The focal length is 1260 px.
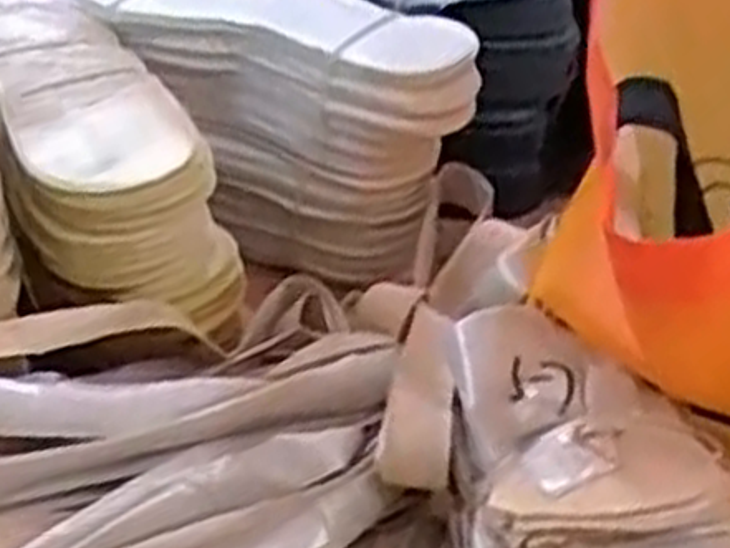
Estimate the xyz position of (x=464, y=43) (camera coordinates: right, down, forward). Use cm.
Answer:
(5.2, -12.1, 66.6)

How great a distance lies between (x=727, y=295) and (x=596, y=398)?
0.12 m

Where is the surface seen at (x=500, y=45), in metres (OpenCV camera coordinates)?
(0.079, -0.133, 0.736)

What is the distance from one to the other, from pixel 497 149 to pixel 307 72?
0.14m

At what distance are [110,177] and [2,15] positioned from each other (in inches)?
7.09

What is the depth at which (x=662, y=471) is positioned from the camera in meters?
0.48

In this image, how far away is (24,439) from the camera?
1.608ft

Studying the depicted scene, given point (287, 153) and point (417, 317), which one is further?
point (287, 153)

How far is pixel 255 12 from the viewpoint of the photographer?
704 millimetres

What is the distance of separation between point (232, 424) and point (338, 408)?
5.0cm

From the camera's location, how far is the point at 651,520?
1.497ft

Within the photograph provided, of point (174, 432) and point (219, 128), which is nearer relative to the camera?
point (174, 432)

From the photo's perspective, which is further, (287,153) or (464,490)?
(287,153)

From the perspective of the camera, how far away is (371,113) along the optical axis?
669 mm

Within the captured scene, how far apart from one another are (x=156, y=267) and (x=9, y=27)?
0.18 meters

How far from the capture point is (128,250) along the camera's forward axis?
21.69 inches

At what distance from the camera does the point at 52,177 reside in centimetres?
54.2

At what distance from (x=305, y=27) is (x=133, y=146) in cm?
17.0

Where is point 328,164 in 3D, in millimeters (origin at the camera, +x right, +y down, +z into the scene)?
(-20, -59, 680)

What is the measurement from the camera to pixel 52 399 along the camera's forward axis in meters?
0.50

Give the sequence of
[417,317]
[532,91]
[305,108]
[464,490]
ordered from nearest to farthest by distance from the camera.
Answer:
[464,490] < [417,317] < [305,108] < [532,91]

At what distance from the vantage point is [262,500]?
0.50 metres

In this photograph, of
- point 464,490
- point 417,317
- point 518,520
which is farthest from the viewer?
point 417,317
